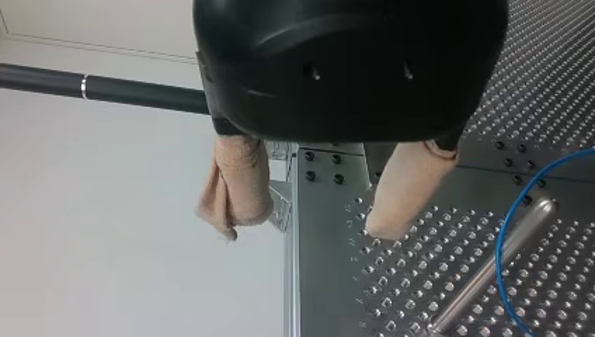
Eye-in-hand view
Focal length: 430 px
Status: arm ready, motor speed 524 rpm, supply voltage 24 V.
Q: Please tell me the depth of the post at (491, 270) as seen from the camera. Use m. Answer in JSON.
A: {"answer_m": 0.275}
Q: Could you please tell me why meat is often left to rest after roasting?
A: Resting lets the juices settle back into the meat, so less is lost when it is carved.
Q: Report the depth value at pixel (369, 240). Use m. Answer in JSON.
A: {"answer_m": 0.395}
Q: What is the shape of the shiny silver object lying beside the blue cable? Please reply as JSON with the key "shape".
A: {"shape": "long thin cylinder"}
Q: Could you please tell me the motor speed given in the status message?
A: The motor speed is 524 rpm.
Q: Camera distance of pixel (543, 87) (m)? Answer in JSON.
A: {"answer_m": 0.661}
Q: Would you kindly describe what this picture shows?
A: A black gripper with two fingers wrapped in beige cloth is seen above a metal surface covered in small holes, with a shiny metal rod, a blue cable, a black pole and a pale wall also in view.
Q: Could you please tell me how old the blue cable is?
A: I can't tell the cable's age from this photo.
